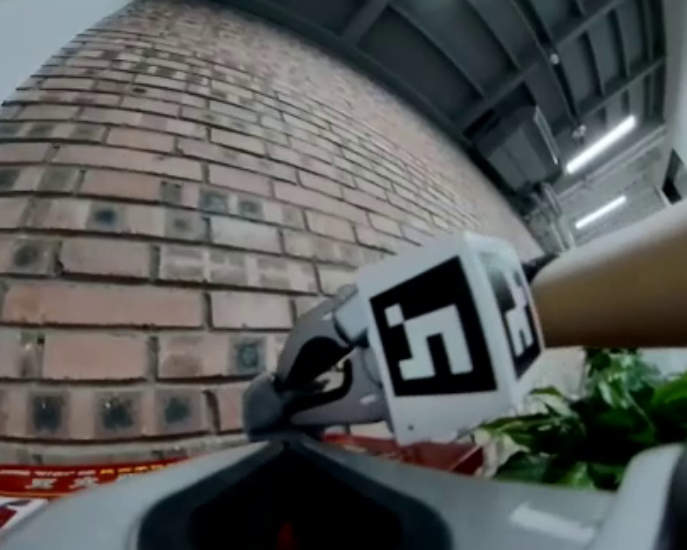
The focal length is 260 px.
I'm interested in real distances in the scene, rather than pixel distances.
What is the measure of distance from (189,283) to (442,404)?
11.44 inches

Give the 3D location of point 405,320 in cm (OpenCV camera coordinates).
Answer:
(2.8, 2.0, 11.5)

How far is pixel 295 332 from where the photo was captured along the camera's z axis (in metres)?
0.199

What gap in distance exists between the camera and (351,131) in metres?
0.827

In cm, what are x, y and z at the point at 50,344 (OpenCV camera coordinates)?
(-28.2, 5.9, 14.1)

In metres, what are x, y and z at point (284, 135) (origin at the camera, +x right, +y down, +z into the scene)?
(-0.123, -0.332, 0.572)

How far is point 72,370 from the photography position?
5.78 inches

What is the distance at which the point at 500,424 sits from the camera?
0.455m

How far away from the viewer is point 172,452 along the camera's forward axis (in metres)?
0.177

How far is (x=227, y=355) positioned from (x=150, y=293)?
0.382ft

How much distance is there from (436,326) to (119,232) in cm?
34.4

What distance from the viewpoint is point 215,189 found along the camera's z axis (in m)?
0.366

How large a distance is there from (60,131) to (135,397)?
17.09 inches

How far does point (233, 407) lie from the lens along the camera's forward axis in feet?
0.791

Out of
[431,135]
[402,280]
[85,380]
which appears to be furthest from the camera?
[431,135]

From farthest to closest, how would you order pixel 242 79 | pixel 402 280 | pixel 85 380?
1. pixel 242 79
2. pixel 85 380
3. pixel 402 280

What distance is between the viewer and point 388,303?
0.122 meters

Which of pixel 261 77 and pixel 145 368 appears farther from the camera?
pixel 261 77

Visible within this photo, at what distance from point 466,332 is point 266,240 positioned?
340mm

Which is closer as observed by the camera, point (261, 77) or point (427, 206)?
point (261, 77)

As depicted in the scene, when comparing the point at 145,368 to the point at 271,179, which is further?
the point at 271,179

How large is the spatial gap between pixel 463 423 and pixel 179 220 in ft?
1.205

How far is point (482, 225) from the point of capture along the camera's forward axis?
1.399 m
